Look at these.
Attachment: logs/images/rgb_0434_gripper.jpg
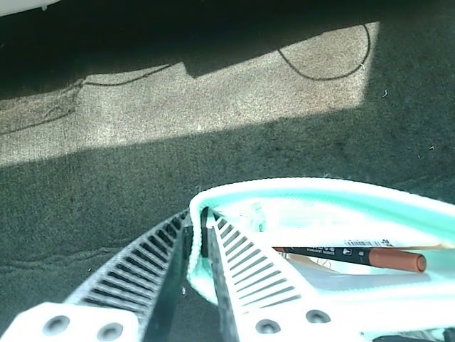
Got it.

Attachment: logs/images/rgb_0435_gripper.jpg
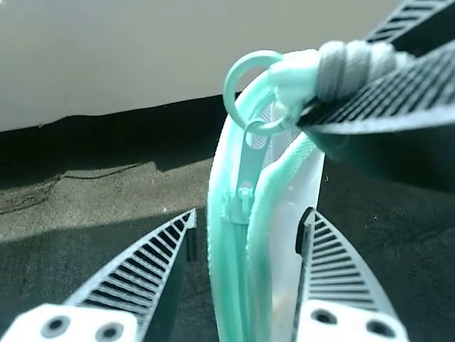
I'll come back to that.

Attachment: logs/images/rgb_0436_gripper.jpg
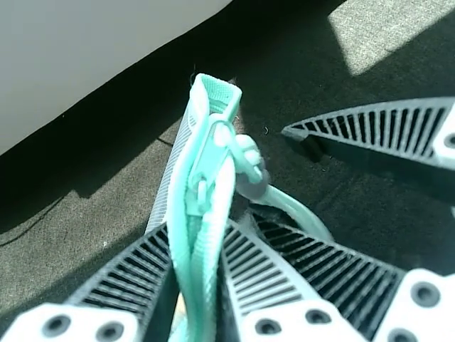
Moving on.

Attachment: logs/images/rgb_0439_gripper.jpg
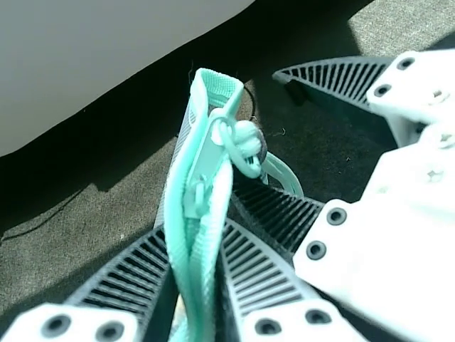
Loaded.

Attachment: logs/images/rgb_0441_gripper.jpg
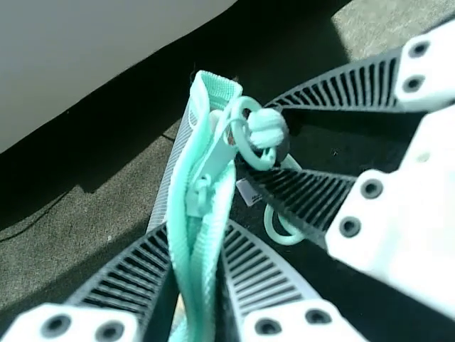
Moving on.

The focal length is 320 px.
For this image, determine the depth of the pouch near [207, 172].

about 112 mm

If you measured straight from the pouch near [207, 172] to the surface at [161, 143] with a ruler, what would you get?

about 164 mm

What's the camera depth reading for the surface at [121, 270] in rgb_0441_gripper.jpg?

about 93 mm

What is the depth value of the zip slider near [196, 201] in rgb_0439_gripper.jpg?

about 105 mm

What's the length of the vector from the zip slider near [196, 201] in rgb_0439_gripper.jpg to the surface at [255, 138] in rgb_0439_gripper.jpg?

about 37 mm

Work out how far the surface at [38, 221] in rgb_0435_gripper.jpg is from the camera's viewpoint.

about 332 mm

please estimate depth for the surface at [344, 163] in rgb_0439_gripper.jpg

about 246 mm

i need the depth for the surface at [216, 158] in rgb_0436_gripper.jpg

about 112 mm

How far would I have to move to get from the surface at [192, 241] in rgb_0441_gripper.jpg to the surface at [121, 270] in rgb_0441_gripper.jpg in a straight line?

about 24 mm

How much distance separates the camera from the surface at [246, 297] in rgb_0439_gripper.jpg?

about 80 mm

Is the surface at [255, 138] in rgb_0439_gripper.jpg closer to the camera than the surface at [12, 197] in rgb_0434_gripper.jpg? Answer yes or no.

yes

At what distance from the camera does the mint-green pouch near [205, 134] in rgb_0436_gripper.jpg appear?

about 112 mm

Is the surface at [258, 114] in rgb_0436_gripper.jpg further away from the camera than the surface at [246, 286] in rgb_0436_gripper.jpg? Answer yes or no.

yes

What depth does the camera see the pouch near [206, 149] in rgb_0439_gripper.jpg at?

about 112 mm

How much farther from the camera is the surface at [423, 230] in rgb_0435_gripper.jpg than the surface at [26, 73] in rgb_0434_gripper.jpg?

76 mm

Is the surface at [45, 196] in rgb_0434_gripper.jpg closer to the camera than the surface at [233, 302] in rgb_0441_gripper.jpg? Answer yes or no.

no

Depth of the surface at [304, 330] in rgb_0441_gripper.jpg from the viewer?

about 69 mm

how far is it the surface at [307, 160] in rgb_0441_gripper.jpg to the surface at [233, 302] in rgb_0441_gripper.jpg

about 185 mm

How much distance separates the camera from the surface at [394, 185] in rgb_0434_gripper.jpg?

about 257 mm

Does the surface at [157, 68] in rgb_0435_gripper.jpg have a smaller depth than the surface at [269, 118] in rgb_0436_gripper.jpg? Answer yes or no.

no

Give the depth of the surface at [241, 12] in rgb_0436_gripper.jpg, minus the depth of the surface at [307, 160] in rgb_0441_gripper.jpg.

38 mm

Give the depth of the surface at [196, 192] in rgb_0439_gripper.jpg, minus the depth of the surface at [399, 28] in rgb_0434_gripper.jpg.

-140 mm

